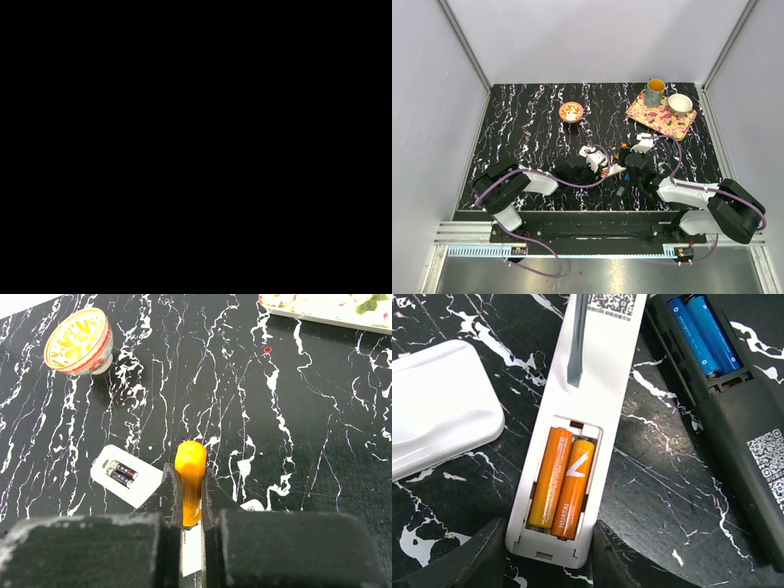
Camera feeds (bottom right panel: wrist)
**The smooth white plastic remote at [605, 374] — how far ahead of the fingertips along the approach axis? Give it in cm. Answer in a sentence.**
The forward offset of the smooth white plastic remote at [605, 374] from the gripper's fingertips along the gripper's axis is 4.9 cm.

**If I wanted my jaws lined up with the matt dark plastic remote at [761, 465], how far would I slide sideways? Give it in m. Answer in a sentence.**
The side offset from the fingertips to the matt dark plastic remote at [761, 465] works out to 0.100 m to the right.

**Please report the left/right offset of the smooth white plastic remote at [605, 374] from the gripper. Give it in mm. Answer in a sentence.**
Measured sideways from the fingers, the position of the smooth white plastic remote at [605, 374] is 25 mm to the right.

